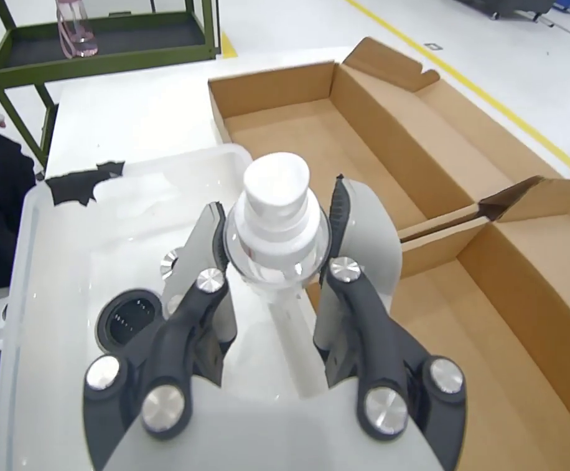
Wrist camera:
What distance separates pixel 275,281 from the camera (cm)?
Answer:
10.3 cm
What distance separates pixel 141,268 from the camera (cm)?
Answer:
31.8 cm
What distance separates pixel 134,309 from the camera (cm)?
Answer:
24.4 cm
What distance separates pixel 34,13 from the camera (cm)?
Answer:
194.1 cm
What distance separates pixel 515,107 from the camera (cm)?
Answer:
158.6 cm
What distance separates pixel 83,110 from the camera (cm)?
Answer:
45.8 cm
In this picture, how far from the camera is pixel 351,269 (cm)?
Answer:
9.2 cm
